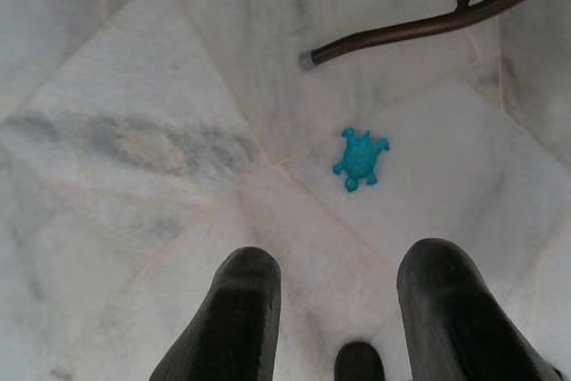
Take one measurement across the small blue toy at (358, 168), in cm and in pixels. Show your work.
True span ≈ 9.0 cm
Opposite edges: (352, 191), (368, 132)
Span in the image = sqrt((368 - 352)^2 + (191 - 132)^2) = 61 px
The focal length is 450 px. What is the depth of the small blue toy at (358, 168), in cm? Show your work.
Depth = focal length * true span / span in the image = 450 * 9.0 / 61 = 66.4 cm
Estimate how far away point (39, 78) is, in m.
0.680
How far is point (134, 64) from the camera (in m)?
0.684
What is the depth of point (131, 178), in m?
0.664
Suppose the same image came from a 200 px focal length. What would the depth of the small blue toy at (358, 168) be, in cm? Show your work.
Depth = focal length * true span / span in the image = 200 * 9.0 / 61 = 29.5 cm
